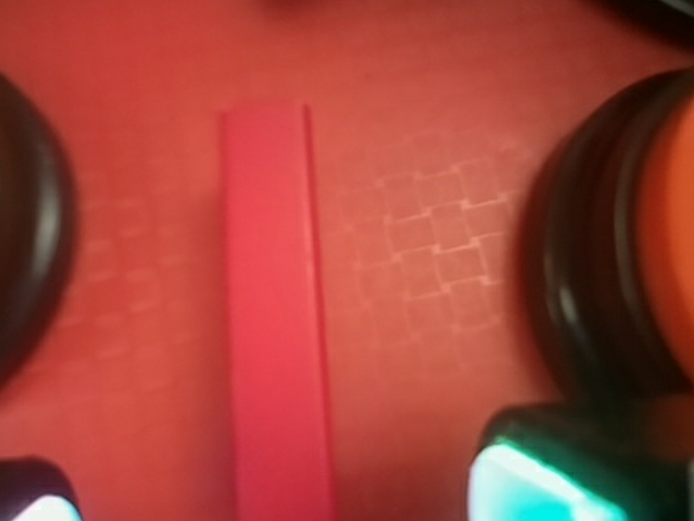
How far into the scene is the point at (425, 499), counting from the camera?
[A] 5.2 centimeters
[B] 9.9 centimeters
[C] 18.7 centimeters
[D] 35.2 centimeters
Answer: B
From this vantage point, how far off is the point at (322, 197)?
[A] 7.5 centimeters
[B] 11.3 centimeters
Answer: B
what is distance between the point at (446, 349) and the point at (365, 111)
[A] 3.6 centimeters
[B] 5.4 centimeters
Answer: B
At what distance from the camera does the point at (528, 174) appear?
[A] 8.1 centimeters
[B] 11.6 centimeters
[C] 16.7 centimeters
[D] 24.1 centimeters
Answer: B
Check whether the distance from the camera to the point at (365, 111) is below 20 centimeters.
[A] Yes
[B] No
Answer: A
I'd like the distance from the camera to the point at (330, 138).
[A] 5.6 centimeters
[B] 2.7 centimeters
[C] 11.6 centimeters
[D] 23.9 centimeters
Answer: C
